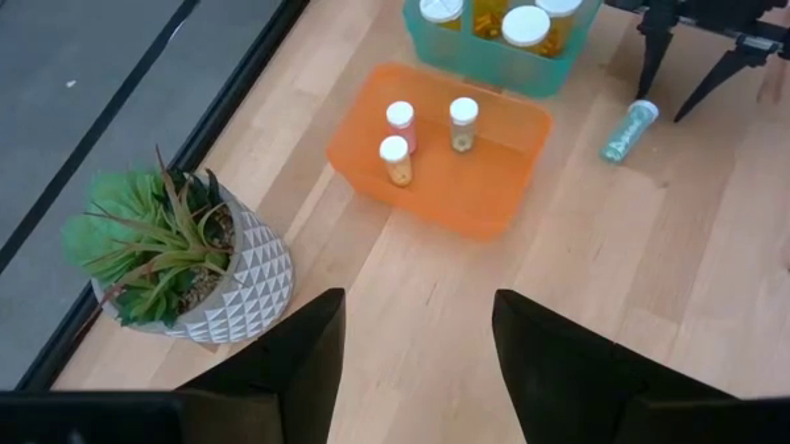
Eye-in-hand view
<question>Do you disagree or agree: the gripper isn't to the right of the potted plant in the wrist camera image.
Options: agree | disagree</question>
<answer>disagree</answer>
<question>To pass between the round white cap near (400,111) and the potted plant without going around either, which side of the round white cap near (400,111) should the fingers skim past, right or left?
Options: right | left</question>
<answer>left</answer>
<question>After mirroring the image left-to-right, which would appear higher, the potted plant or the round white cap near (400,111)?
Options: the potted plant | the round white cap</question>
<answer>the round white cap</answer>
